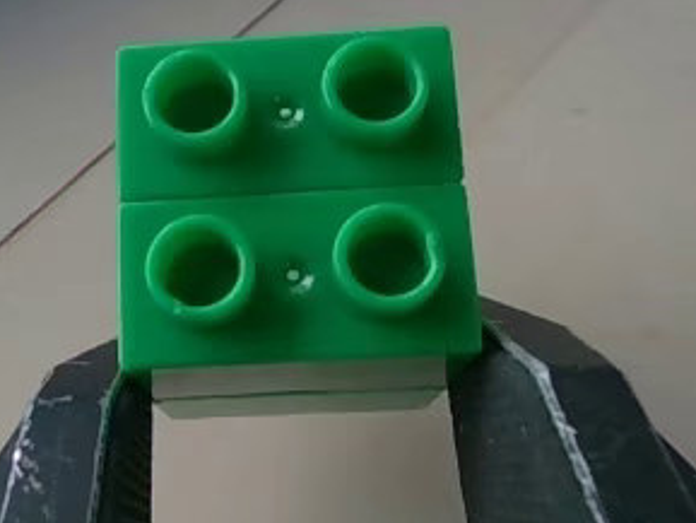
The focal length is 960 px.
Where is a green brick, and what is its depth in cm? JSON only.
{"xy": [338, 109], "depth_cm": 8.8}
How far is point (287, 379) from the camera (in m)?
0.09
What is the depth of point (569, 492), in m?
0.07
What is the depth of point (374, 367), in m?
0.09
